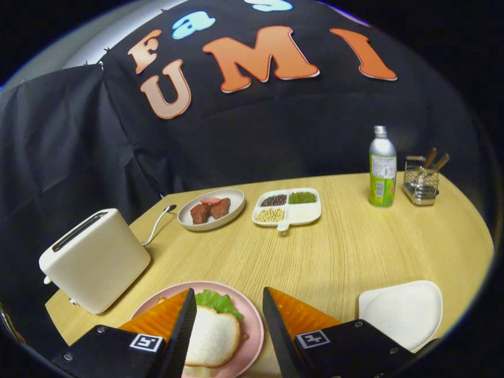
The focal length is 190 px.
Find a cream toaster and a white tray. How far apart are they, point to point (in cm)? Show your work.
Cream toaster: pixel (96, 259), depth ≈ 27.7 cm
White tray: pixel (300, 213), depth ≈ 40.1 cm
Difference in the image plane ≈ 41.6 cm
Depth difference = 40.1 - 27.7 = 12.4 cm
Straight-line distance = √(difference in the image plane² + depth difference²) = √(41.6² + 12.4²) = 43.4 cm
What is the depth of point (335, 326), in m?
0.066
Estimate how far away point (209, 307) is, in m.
0.225
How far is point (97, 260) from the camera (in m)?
0.279
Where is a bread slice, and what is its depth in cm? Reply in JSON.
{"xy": [216, 329], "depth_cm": 18.7}
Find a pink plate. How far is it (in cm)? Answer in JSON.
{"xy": [252, 326], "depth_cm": 19.1}
